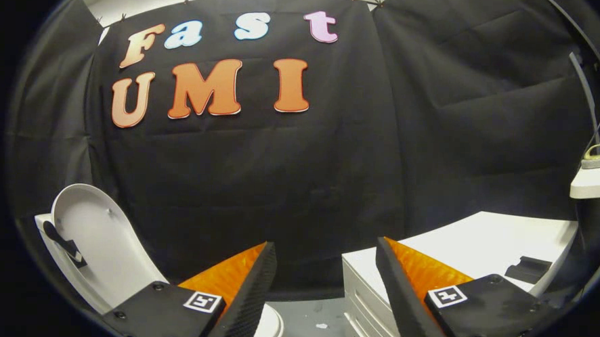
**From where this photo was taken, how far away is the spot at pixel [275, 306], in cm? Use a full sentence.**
The range from the camera to the spot at pixel [275, 306] is 122cm.

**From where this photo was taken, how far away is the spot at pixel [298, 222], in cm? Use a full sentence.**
The range from the camera to the spot at pixel [298, 222] is 120cm.

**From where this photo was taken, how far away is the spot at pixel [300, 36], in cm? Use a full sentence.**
The range from the camera to the spot at pixel [300, 36] is 109cm.

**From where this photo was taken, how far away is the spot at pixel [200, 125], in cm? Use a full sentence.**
The range from the camera to the spot at pixel [200, 125] is 107cm.

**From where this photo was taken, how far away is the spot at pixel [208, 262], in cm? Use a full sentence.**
The range from the camera to the spot at pixel [208, 262] is 119cm.

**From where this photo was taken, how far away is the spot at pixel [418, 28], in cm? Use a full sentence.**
The range from the camera to the spot at pixel [418, 28] is 85cm.

